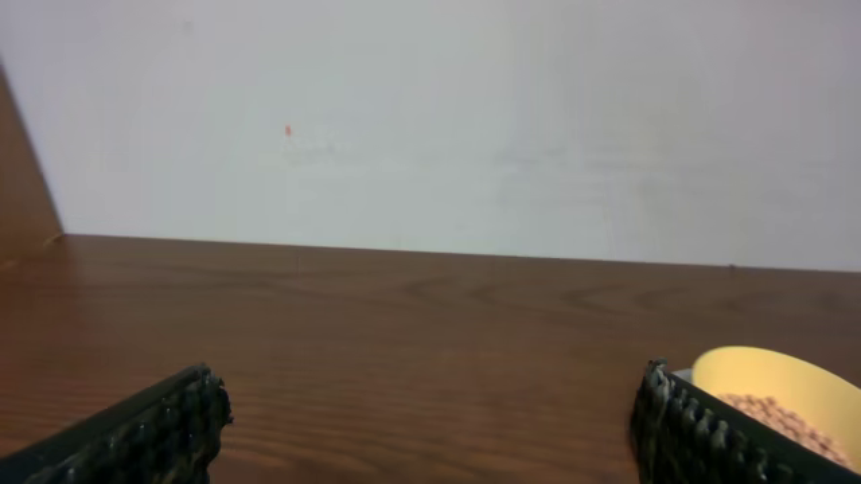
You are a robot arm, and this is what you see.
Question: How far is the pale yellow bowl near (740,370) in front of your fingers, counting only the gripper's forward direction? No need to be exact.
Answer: The pale yellow bowl near (740,370) is 18 cm ahead.

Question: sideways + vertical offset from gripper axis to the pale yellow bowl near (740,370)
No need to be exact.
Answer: To center the pale yellow bowl near (740,370) on the tool axis, the gripper moves 23 cm to the right and 16 cm down.

